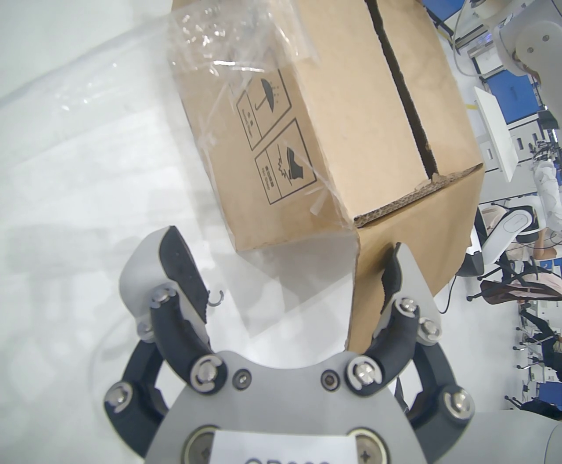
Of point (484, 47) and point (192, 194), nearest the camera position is point (192, 194).
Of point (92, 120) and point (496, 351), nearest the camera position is point (92, 120).
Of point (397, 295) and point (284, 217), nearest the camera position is point (397, 295).
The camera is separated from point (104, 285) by 17 centimetres.
